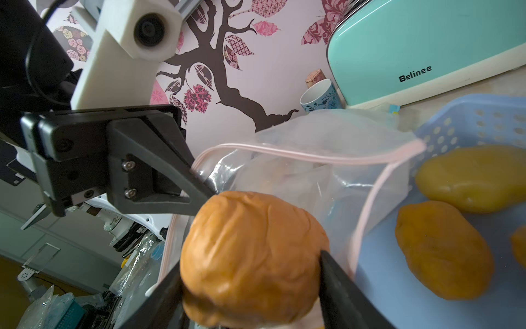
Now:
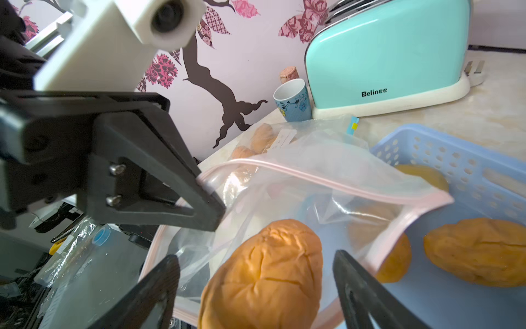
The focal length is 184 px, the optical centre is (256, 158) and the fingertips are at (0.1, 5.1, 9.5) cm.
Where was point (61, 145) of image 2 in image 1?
[83, 147]
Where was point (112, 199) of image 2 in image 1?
[128, 191]
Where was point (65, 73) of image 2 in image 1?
[88, 93]
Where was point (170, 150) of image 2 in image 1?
[168, 146]
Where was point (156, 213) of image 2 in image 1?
[162, 202]
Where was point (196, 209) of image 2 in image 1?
[191, 197]
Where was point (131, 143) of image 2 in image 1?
[132, 140]
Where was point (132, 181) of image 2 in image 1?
[145, 177]
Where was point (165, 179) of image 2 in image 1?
[162, 170]
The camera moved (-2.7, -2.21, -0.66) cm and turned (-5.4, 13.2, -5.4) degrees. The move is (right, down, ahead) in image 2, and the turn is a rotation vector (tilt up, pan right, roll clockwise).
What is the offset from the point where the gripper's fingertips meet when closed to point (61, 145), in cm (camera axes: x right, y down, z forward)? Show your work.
Same point in image 1: (83, 147)
Lens distortion: small
With the camera's turn undone = (83, 147) rotated by (5.4, -13.2, 5.4) degrees = (-22, 99)
Parallax in x = -22 - 61 = -83 px
Pixels from centre = -22 - 256 = -278 px
Depth = (focal length * move right - pixels from centre * move ahead) / parallax = (184 * (-2.7) - (-278) * (-0.66)) / (-83) = (-496.8 - 183.48) / (-83) = -680.28 / (-83) = 8.2 cm
Right of the camera = (x - centre x) * depth / focal length = (61 - 256) * 8.2 / 184 = -8.7 cm
Down from the camera = (y - centre y) * depth / focal length = (145 - 158) * 8.2 / 184 = -0.6 cm
Offset = (right, down, depth) - fingertips = (-8.7, -0.6, 8.2) - (0.1, 5.1, 9.5) = (-8.8, -5.7, -1.3) cm
If I closed now, would that point be between the fingertips? no
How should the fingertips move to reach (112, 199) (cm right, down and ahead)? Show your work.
Same point in image 1: (128, 191)
Lens distortion: small
With the camera's turn undone = (128, 191) rotated by (5.4, -13.2, 5.4) degrees = (51, 162)
Parallax in x = 51 - 112 = -61 px
Pixels from centre = 51 - 256 = -205 px
Depth = (focal length * move right - pixels from centre * move ahead) / parallax = (184 * (-2.7) - (-205) * (-0.66)) / (-61) = (-496.8 - 135.3) / (-61) = -632.1 / (-61) = 10.4 cm
Right of the camera = (x - centre x) * depth / focal length = (112 - 256) * 10.4 / 184 = -8.1 cm
Down from the camera = (y - centre y) * depth / focal length = (199 - 158) * 10.4 / 184 = 2.3 cm
Offset = (right, down, depth) - fingertips = (-8.1, 2.3, 10.4) - (0.1, 5.1, 9.5) = (-8.2, -2.8, 0.9) cm
If I closed now, would that point be between the fingertips? no
